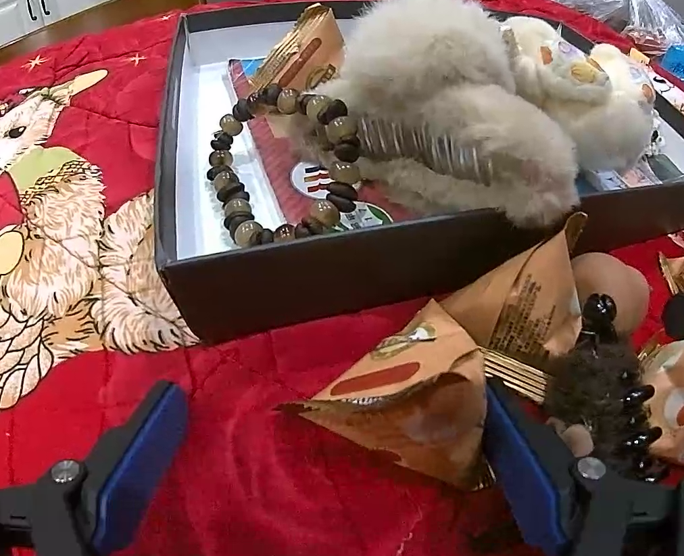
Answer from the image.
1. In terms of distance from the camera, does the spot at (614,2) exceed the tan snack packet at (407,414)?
yep
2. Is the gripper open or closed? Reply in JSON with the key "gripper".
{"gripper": "open"}
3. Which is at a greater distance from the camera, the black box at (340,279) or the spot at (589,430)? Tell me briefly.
It's the black box at (340,279).
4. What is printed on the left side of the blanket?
It has a cartoon-like furry animal printed on it.
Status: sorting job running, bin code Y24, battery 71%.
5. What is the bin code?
The bin code is Y24.
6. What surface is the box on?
A red quilted blanket
